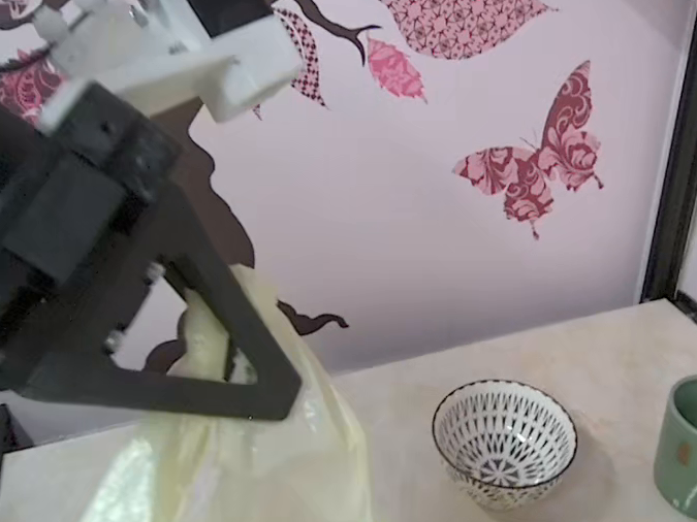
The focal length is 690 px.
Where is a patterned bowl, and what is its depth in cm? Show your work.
Pixel: (506, 438)
Edges: (449, 469), (564, 409)
Size in the image = √((564 − 449)² + (469 − 409)²) = 130 px
True size ≈ 10.6 cm
Distance from the camera = focal length × true size / size in the image = 690 × 10.6 / 130 = 56.3 cm
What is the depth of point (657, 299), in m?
0.87
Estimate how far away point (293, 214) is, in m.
0.67
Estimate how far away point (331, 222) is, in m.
0.69
